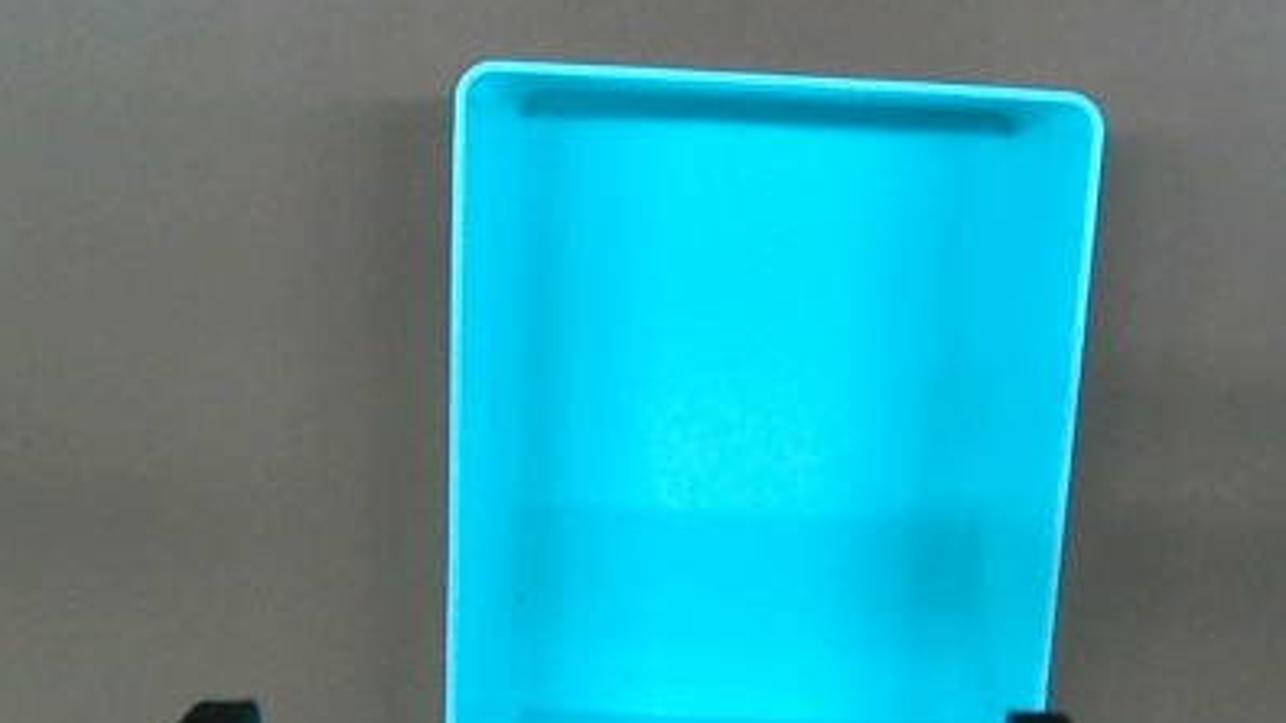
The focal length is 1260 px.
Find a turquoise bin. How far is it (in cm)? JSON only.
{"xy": [766, 314], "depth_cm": 53.8}
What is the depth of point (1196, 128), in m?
0.525
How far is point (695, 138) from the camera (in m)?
0.524
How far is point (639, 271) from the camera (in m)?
0.534
